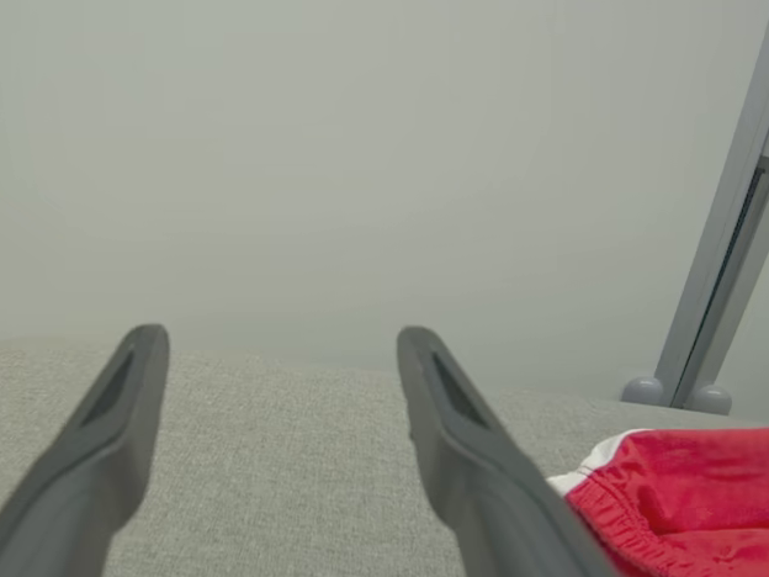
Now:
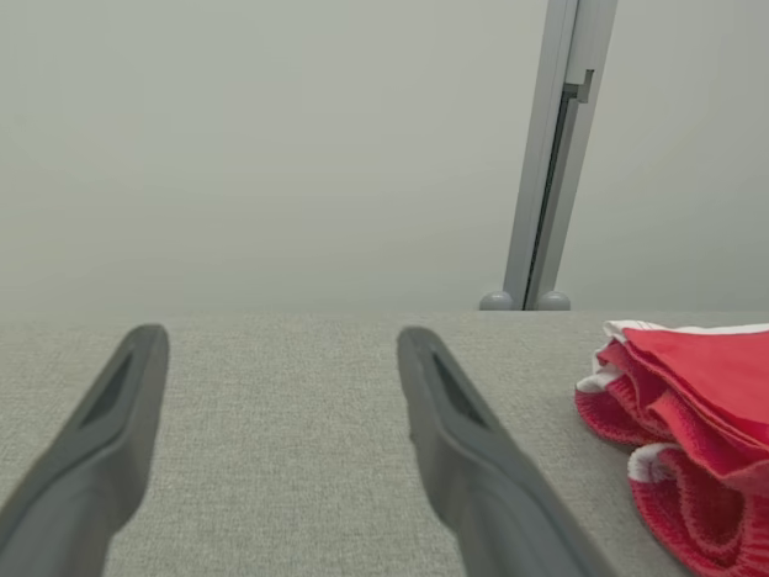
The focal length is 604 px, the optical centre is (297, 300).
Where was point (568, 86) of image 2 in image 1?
[764, 160]
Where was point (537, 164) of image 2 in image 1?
[716, 241]
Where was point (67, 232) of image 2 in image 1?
[189, 252]
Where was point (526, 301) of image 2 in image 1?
[678, 393]
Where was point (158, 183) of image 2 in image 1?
[291, 213]
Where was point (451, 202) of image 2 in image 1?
[609, 272]
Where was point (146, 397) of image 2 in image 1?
on the gripper
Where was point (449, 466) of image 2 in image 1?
on the gripper
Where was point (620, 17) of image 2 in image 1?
out of view
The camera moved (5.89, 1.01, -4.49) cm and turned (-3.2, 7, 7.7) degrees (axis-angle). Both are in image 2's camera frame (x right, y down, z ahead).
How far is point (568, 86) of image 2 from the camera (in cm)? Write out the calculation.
Same point in image 1: (764, 160)
Lens distortion: too large to triangulate
Depth by eye ~ 65.2 cm
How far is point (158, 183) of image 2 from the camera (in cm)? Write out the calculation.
Same point in image 1: (291, 213)
Lens distortion: small
Corrected for the turn = (291, 213) rotated by (3.2, -7, -7.7) degrees = (202, 184)
Parallax in x = 202 - 158 = 44 px
Pixels from centre = 202 - 297 = -95 px
Depth = (focal length * move right - pixels from centre * move ahead) / parallax = (604 * 5.89 - (-95) * (-4.49)) / 44 = (3557.56 - 426.55) / 44 = 3131.01 / 44 = 71.2 cm
